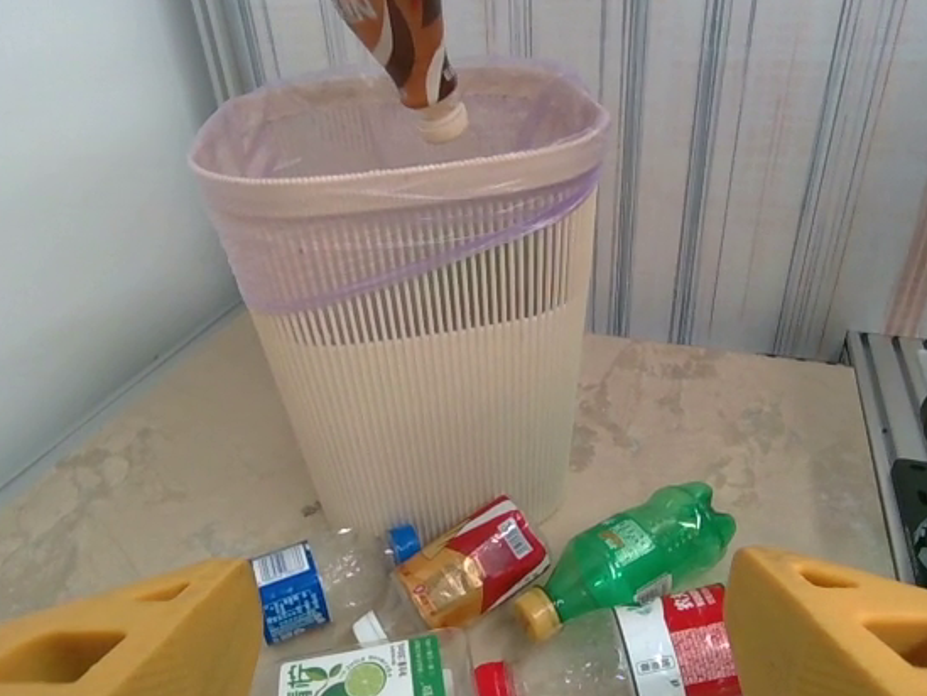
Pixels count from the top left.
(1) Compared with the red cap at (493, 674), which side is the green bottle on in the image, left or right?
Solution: right
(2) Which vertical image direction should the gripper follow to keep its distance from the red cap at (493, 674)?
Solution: up
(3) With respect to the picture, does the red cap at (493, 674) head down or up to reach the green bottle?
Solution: up
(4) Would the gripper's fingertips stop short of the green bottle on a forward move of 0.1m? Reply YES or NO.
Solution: YES
